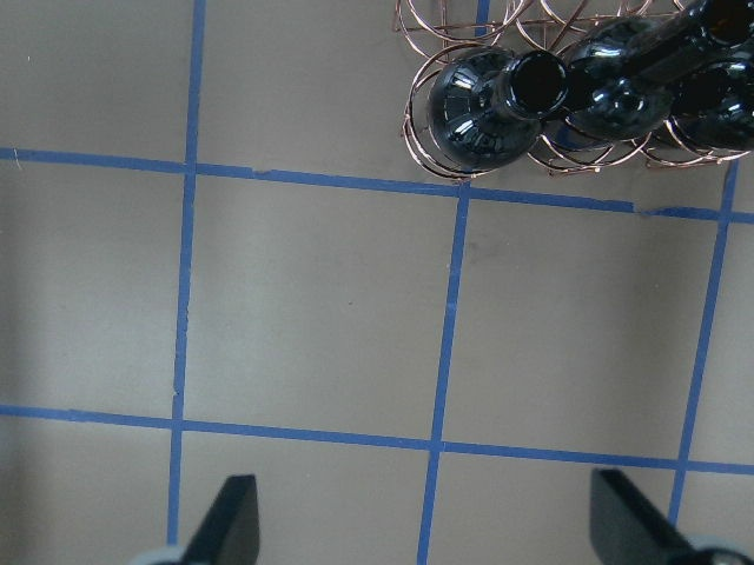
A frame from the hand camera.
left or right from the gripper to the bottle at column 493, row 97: right
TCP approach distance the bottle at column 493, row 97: 4.2 in
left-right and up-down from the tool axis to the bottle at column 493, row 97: right by 1.6 in, up by 5.4 in
